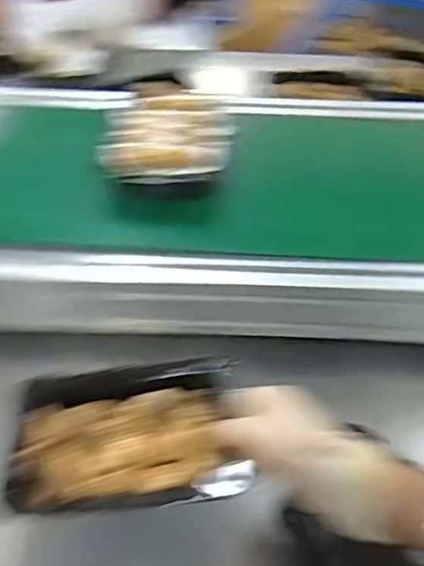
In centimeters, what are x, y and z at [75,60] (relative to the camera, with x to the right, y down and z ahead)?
(-24.0, -39.0, 95.6)

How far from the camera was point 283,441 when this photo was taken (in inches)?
15.49

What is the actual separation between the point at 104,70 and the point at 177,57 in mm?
152

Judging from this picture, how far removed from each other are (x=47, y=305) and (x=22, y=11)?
1.972 ft

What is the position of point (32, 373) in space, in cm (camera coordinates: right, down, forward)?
(-21.2, 10.7, 64.7)

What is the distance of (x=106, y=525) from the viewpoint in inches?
18.75

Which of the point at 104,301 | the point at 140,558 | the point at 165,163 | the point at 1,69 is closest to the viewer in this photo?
the point at 140,558

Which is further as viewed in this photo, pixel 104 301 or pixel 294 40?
pixel 294 40

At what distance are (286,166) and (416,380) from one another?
0.422m

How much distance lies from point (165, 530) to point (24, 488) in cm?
13.8

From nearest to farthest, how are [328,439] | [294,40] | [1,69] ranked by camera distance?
[328,439] → [1,69] → [294,40]

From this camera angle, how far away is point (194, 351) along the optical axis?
0.689 m

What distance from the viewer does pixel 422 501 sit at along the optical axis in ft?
1.118

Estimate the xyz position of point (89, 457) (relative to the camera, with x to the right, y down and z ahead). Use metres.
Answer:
(-0.097, 0.137, 0.433)

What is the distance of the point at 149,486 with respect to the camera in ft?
1.375

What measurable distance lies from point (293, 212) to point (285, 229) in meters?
0.034

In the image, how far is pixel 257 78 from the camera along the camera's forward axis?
980 mm

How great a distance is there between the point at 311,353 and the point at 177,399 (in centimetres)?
25.0

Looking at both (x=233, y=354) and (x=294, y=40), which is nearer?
(x=233, y=354)

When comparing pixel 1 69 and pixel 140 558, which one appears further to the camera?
pixel 1 69

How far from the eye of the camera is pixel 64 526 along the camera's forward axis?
1.517ft

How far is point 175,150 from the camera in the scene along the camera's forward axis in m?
0.552

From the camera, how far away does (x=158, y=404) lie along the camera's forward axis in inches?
18.81
